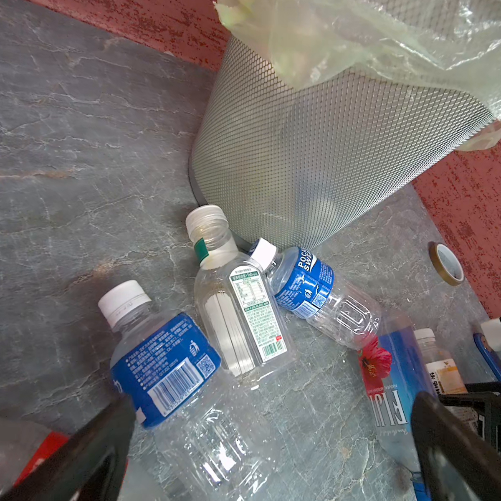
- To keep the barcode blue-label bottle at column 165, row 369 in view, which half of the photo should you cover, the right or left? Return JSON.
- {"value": "right"}
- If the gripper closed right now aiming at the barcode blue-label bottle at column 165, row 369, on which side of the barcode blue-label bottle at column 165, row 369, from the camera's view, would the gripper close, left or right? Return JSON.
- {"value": "right"}
